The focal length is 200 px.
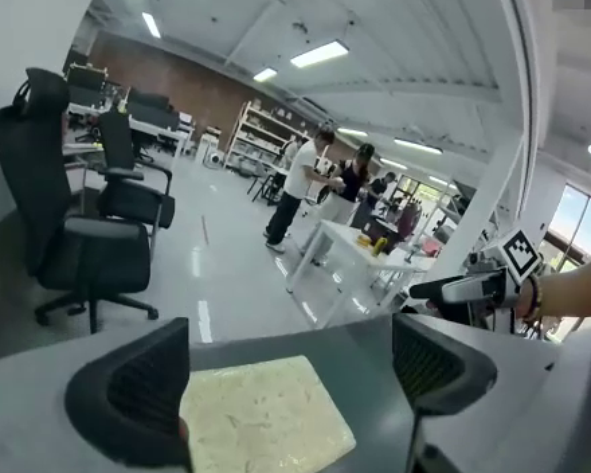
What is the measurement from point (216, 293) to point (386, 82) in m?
3.734

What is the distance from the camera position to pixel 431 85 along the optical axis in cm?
199.5

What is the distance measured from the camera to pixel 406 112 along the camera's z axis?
3183 millimetres

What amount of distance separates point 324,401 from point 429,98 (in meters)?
3.745

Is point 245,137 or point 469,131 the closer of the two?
point 469,131

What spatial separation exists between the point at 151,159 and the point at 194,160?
1.873m

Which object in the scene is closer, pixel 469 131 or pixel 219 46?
pixel 469 131

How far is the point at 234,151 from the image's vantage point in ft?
17.869

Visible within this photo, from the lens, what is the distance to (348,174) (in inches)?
90.52

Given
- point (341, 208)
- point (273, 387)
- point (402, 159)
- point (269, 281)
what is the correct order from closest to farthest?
1. point (273, 387)
2. point (269, 281)
3. point (341, 208)
4. point (402, 159)

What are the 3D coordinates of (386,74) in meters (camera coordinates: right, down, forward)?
(1.399, -2.430, 2.382)

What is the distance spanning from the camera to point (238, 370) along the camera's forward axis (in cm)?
38.1

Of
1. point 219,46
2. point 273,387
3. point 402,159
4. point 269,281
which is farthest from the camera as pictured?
point 402,159

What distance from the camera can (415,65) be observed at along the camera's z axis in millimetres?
1835

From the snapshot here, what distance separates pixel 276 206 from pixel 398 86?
3210mm

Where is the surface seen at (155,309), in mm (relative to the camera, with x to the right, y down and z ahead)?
(-833, 453, 1043)

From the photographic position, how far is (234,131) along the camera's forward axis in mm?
5352

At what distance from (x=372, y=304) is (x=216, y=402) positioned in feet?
8.075

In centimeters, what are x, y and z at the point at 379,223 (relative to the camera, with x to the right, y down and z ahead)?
(67.6, -9.7, 156.3)

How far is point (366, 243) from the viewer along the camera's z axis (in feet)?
4.859

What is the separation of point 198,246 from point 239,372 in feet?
5.722

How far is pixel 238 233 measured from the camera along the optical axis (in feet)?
8.273

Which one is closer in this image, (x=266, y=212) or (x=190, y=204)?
(x=190, y=204)
